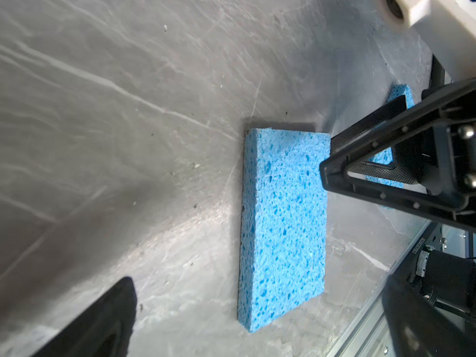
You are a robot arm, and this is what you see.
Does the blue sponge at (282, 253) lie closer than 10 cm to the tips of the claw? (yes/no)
Yes.
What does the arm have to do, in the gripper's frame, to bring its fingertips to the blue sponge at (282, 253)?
1.5 cm right; 4.8 cm down; 5.9 cm forward.
